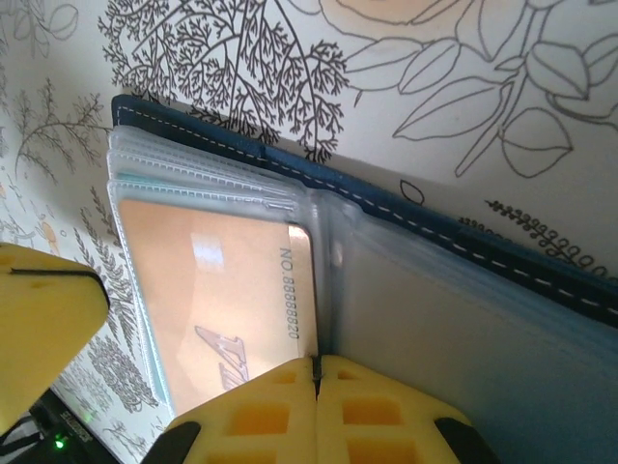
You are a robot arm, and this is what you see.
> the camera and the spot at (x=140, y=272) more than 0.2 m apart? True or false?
false
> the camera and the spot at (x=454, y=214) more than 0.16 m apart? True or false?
false
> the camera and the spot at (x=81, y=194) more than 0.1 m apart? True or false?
true
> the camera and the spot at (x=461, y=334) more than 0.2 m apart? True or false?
false
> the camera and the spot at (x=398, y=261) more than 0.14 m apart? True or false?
false
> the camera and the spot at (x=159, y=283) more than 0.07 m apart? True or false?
true
